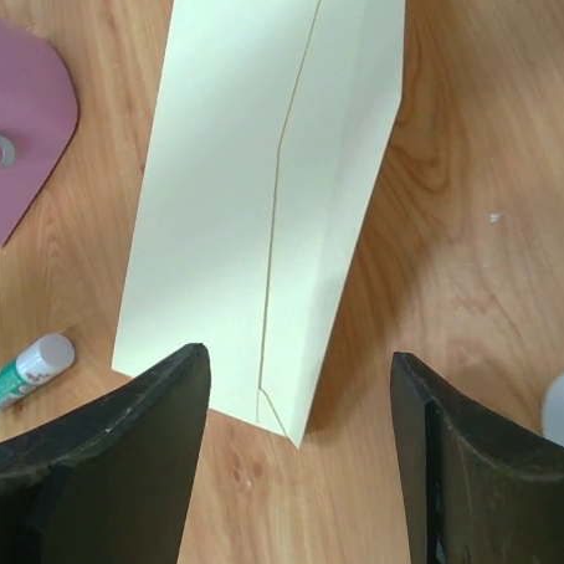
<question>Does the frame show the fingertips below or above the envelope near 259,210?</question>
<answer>below</answer>
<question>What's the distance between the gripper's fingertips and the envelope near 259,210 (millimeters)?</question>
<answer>88</answer>
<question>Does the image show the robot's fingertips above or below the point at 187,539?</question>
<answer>above</answer>
